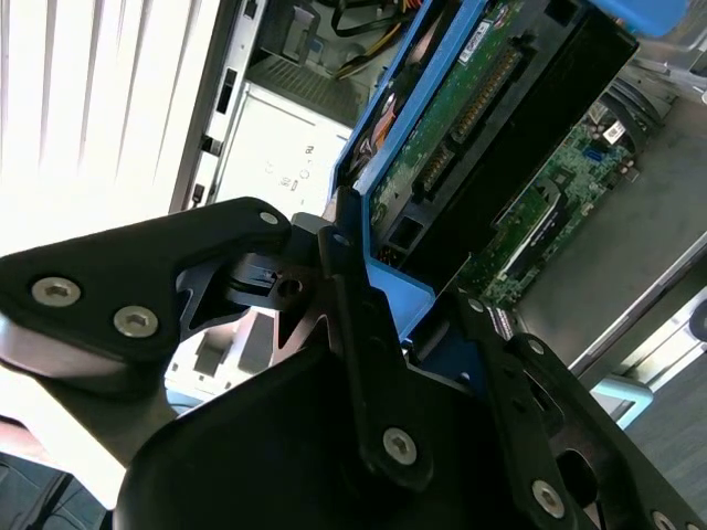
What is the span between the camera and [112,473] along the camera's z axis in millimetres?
61

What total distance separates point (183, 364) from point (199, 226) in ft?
1.919

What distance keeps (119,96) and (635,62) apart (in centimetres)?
45.3

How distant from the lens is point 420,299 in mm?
130

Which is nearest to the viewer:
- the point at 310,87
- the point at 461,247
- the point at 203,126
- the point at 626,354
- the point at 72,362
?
the point at 72,362

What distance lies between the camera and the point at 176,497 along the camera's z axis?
0.053m

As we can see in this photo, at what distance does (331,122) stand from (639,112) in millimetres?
235

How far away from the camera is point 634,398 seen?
562 millimetres

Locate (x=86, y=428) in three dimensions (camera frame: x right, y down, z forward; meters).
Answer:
(-0.038, 0.024, 0.061)

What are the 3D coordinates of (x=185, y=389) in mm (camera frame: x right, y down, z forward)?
(-248, 188, 644)

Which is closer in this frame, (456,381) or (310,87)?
(456,381)

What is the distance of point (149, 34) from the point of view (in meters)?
0.396

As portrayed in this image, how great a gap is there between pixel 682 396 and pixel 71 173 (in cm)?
221.9

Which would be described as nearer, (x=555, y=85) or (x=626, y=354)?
(x=555, y=85)

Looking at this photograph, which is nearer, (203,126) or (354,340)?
(354,340)

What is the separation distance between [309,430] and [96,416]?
31 millimetres

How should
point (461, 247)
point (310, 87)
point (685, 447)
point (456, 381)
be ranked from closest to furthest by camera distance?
point (456, 381), point (461, 247), point (310, 87), point (685, 447)

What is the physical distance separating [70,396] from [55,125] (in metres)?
0.492

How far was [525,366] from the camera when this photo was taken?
0.113m

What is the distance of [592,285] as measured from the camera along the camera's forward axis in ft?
1.314

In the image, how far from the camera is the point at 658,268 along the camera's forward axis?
0.317m

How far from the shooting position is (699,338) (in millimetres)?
532

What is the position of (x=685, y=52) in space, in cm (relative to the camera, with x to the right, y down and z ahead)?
(20.5, -13.0, 26.7)
